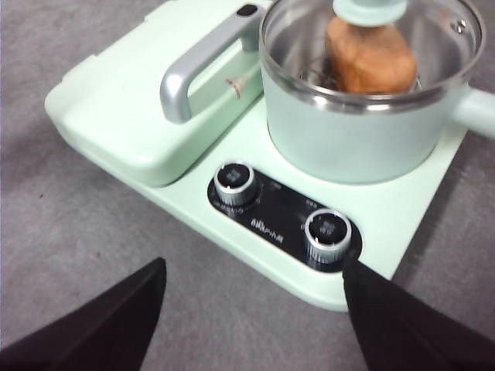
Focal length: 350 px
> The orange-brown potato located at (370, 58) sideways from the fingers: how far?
8.4 centimetres right
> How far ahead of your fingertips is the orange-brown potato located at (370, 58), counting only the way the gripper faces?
16.4 centimetres
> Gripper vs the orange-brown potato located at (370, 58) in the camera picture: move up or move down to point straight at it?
Up
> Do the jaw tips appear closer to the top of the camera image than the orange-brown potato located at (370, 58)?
No
